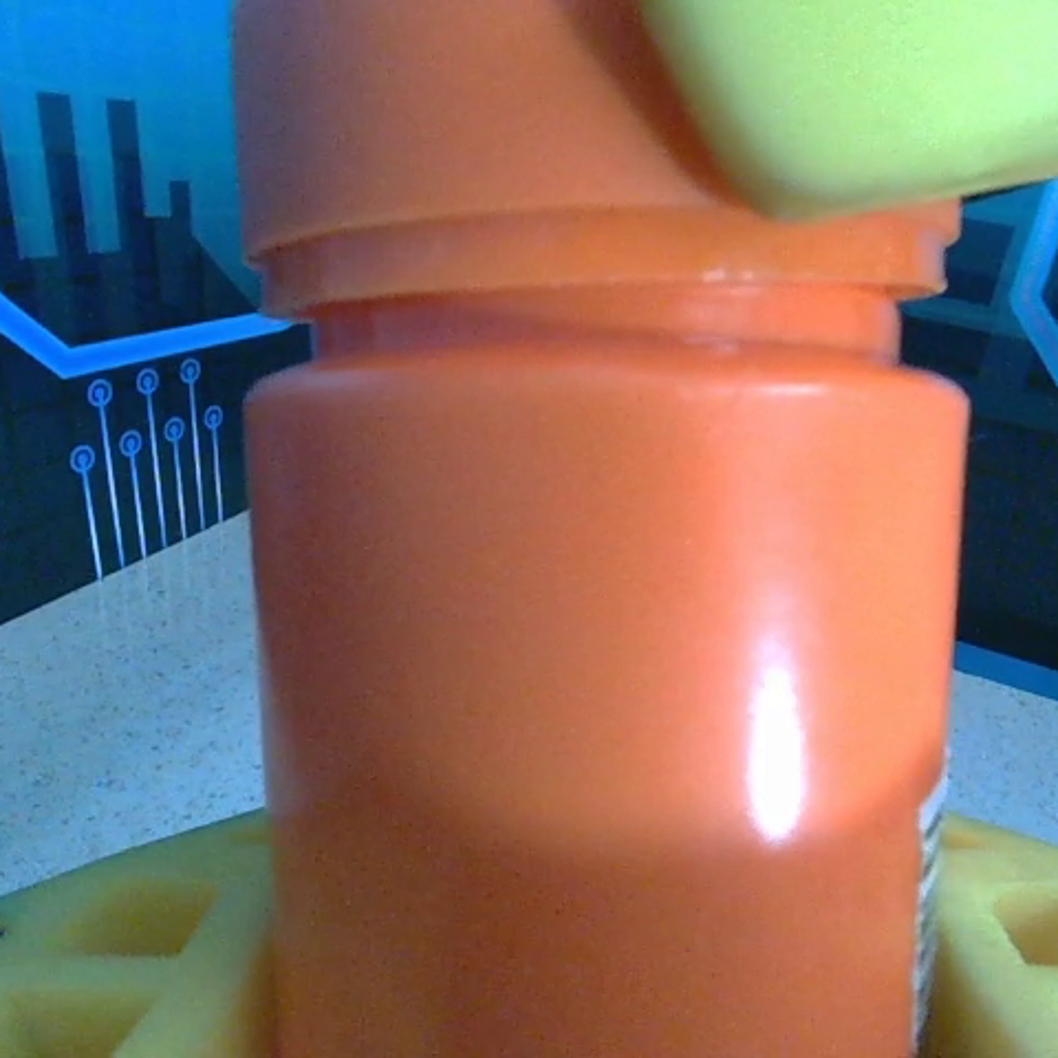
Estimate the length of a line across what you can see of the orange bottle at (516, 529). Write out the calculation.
Real size ≈ 4.5 cm
Edge pixels: (254, 529), (957, 529)
Size in the image = 957 - 254 = 703 px
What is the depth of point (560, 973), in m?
0.049
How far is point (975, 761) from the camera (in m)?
0.516
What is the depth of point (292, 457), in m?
0.051
